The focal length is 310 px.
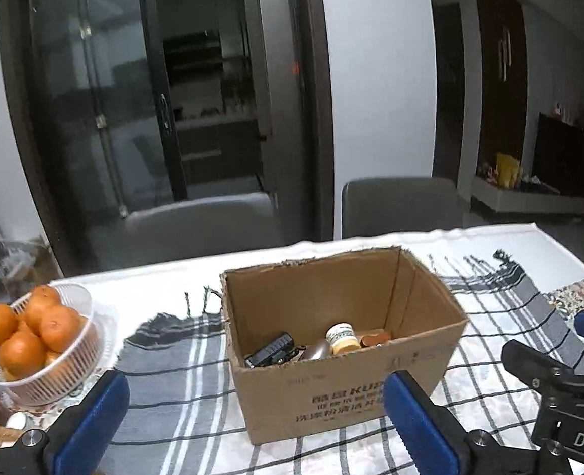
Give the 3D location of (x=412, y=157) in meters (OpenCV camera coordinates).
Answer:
(0.648, -0.440, 1.537)

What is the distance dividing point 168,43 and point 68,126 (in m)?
1.934

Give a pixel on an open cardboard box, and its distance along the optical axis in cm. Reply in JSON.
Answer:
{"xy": [341, 386], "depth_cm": 25.5}

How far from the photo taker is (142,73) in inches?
46.87

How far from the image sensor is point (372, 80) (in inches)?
51.80

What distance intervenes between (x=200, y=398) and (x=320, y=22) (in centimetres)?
145.3

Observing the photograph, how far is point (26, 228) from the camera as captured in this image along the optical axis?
124.3 cm

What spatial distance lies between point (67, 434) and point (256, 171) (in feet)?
11.206

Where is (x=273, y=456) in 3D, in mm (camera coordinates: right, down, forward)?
(-14, 240, 280)

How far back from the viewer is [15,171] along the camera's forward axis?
1099mm

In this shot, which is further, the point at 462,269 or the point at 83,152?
the point at 83,152

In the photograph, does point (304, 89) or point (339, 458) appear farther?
point (304, 89)

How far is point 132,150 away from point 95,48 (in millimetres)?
594

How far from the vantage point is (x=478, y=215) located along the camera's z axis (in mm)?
2580

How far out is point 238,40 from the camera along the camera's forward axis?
105.18 inches

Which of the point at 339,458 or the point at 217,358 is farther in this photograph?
the point at 217,358

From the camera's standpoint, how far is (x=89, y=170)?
4.387 feet

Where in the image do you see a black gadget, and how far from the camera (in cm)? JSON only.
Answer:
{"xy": [272, 350], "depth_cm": 37.6}

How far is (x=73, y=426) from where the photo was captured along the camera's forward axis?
0.063 meters
